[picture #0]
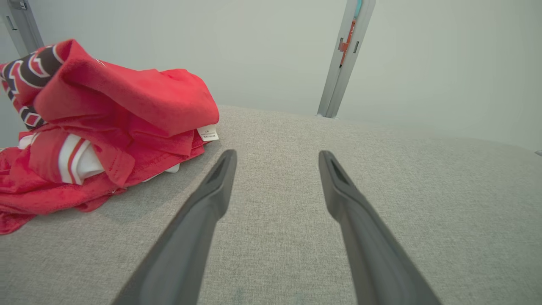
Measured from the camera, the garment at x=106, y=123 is 19 cm away.
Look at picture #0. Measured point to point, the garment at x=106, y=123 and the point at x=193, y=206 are 18 cm apart.
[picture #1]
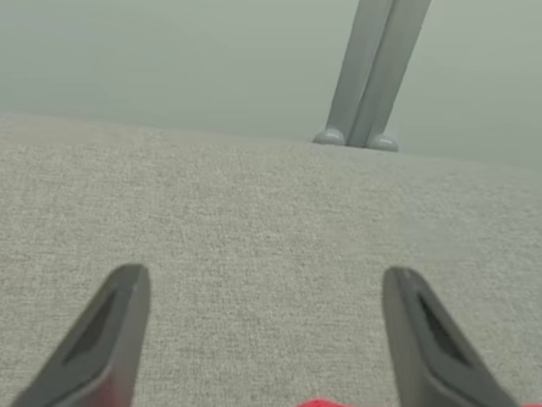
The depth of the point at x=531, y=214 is 37 cm.
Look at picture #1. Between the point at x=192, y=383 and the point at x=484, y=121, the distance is 64 cm.
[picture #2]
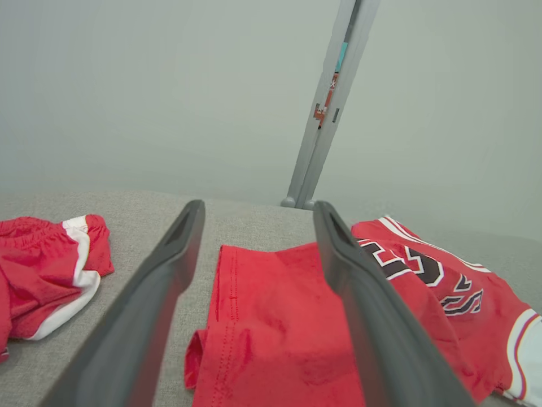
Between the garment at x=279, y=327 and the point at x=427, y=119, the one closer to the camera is the garment at x=279, y=327.
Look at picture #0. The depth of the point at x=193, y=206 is 7 cm.
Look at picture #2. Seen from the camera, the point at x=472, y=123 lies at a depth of 75 cm.
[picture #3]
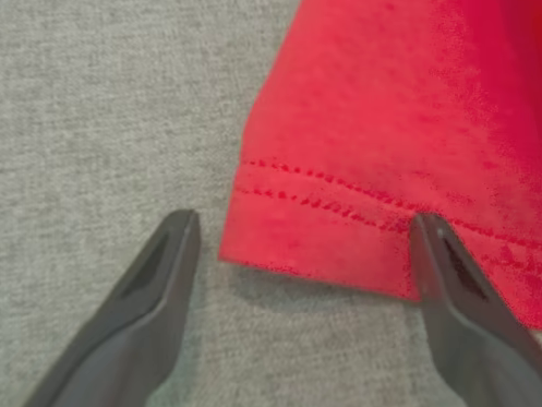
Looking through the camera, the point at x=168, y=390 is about 10 cm away.
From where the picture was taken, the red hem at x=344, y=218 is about 11 cm away.
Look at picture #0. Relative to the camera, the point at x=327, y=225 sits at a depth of 22 cm.
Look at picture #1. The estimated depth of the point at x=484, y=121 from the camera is 75 cm.
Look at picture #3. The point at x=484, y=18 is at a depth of 11 cm.
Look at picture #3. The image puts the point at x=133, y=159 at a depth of 12 cm.
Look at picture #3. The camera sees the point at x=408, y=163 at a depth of 11 cm.
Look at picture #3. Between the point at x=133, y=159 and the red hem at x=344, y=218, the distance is 5 cm.
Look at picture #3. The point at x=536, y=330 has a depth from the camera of 11 cm.
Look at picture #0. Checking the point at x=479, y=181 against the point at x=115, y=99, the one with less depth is the point at x=115, y=99.
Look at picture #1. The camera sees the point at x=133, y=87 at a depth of 67 cm.
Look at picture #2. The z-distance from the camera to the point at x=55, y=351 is 19 cm.
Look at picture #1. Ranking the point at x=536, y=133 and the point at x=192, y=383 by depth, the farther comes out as the point at x=536, y=133.
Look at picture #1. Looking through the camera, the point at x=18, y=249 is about 25 cm away.
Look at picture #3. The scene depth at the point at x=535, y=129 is 11 cm.
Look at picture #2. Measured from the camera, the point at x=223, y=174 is 72 cm away.
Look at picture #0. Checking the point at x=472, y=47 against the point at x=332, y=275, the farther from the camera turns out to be the point at x=472, y=47.
